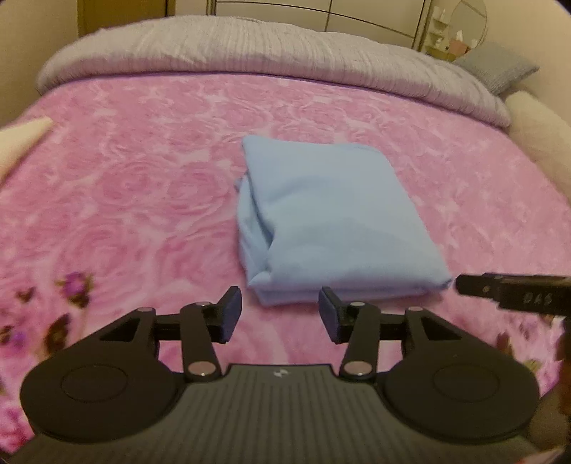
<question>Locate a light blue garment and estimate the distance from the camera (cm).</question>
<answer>x=335, y=221, 25.5 cm</answer>
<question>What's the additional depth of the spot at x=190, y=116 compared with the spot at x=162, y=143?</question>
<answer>About 8.1 cm</answer>
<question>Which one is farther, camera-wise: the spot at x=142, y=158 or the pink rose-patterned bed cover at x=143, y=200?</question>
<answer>The spot at x=142, y=158</answer>
